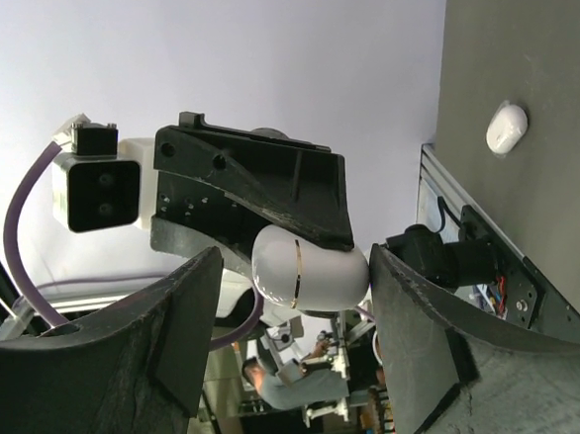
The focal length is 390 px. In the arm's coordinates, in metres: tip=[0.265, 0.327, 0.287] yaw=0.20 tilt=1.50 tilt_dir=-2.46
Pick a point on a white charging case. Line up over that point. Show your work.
White charging case: at (509, 123)
Where the gripper would land: (296, 252)
Gap right in the picture: about -0.148 m (measured in the arm's xy plane; from this camera angle, the point appears right of the landing spot)
Gap up in the picture: about -0.251 m (measured in the arm's xy plane; from this camera angle, the point appears above the landing spot)
Picture right, in the arm's axes = (cos(yaw), sin(yaw)) = (cos(0.20), sin(0.20)) = (0.980, 0.199)
Picture up, in the arm's axes = (-sin(yaw), cos(yaw)) = (-0.199, 0.980)
Move = gap right * picture right + gap up * picture up = -0.148 * (0.980, 0.199) + (-0.251) * (-0.199, 0.980) = (-0.095, -0.275) m
New position = tip + move = (0.265, 0.327) + (-0.095, -0.275) = (0.170, 0.052) m
Length of the move = sqrt((-0.095)^2 + (-0.275)^2) = 0.291 m
Lined up before the move (within 0.02 m)? 0.291 >= 0.02, so no
